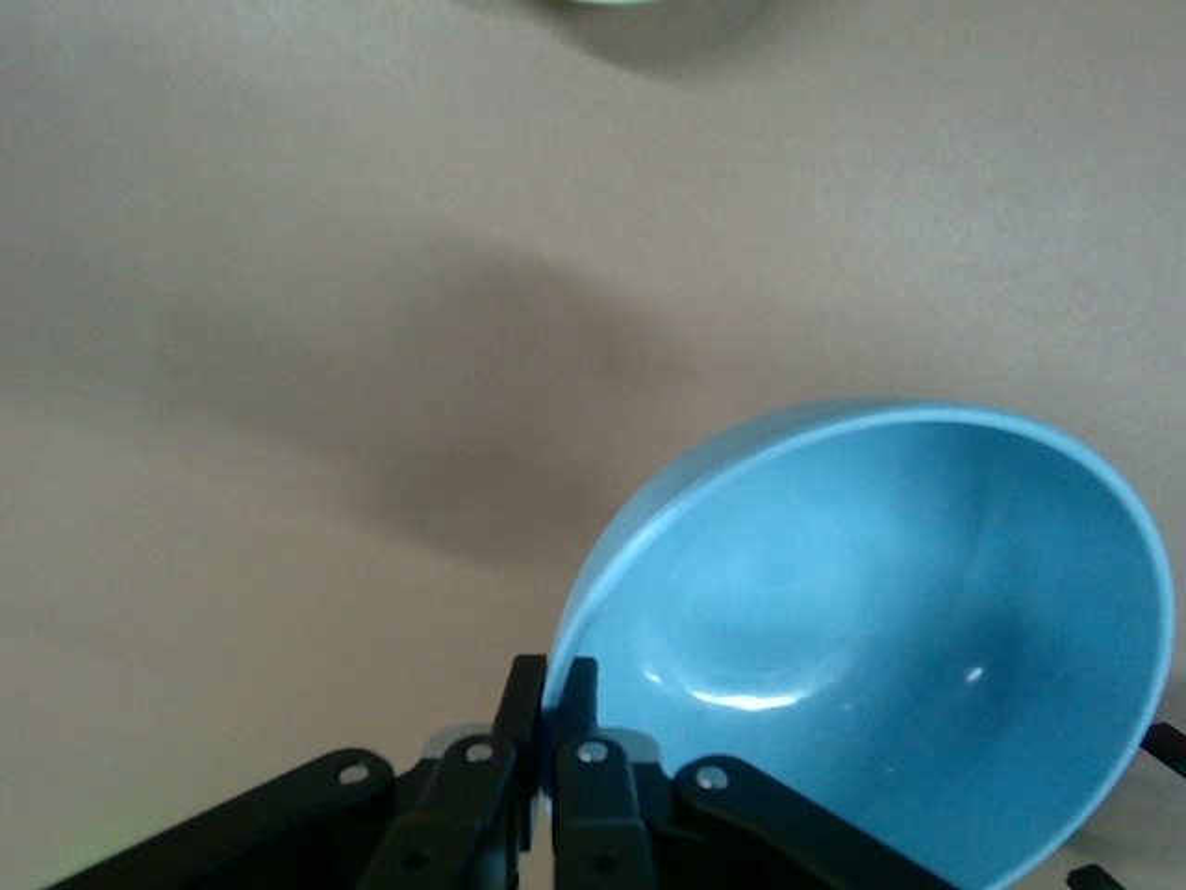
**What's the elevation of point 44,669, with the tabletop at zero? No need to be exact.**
Its height is 0 cm.

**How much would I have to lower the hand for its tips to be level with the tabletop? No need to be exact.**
The tips are 17 cm up.

